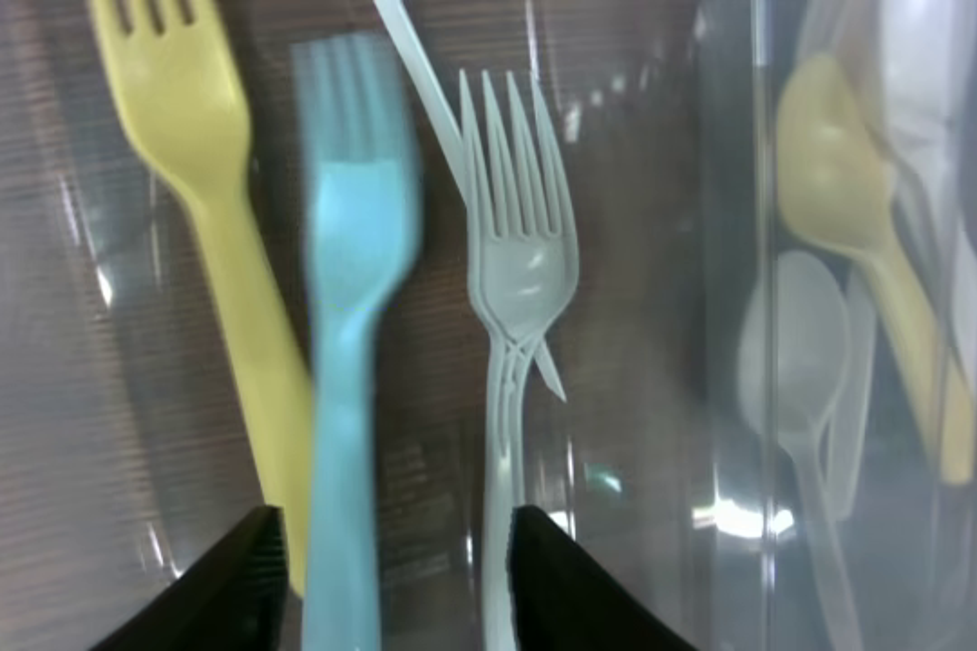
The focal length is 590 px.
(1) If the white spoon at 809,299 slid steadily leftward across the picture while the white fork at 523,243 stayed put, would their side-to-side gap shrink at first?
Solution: yes
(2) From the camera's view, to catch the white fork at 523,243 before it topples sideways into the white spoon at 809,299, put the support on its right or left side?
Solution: right
